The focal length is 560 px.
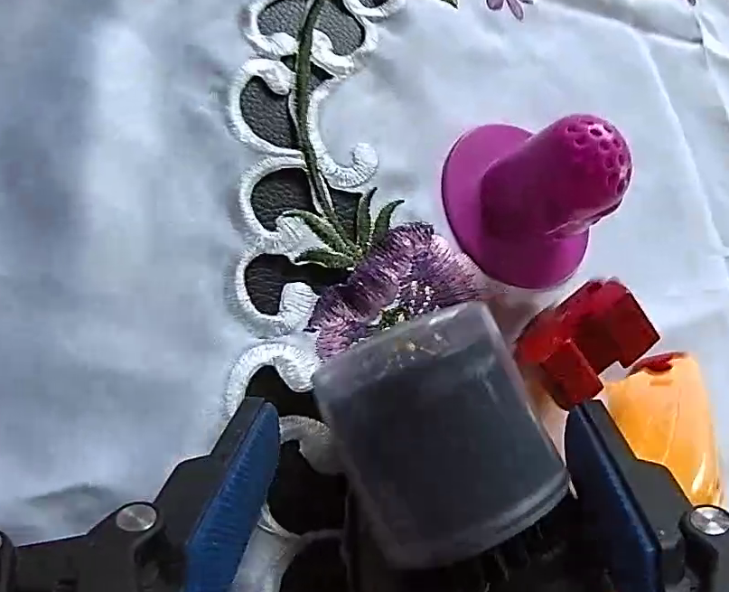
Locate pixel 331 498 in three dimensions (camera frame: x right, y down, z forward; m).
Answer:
(-0.009, 0.049, 0.128)

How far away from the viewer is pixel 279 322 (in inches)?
5.31

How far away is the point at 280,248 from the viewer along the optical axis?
0.139 m

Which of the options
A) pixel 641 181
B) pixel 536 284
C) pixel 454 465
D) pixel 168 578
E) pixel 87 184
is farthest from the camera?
pixel 641 181

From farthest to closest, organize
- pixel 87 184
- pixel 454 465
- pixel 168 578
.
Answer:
pixel 87 184
pixel 454 465
pixel 168 578

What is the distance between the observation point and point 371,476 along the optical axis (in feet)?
0.335

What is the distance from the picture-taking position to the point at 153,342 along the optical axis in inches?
4.80

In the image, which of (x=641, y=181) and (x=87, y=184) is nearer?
(x=87, y=184)

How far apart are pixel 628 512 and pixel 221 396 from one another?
0.293ft

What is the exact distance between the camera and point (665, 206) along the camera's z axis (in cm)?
20.0

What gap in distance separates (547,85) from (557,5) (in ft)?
0.160

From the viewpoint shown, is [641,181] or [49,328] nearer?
[49,328]

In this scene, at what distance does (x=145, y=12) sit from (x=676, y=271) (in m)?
0.209

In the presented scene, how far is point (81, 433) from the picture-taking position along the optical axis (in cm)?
11.1

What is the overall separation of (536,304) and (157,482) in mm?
119

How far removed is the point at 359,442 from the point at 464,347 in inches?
1.05

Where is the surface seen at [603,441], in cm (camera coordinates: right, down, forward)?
(4.3, 2.7, 9.3)

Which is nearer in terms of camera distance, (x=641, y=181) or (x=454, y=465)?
(x=454, y=465)

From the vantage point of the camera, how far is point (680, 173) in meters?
0.209

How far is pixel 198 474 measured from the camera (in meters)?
0.092

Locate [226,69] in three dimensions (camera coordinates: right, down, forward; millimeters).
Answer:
(-40, -63, 144)

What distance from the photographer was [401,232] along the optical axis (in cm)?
15.3

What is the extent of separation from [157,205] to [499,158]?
0.337 feet
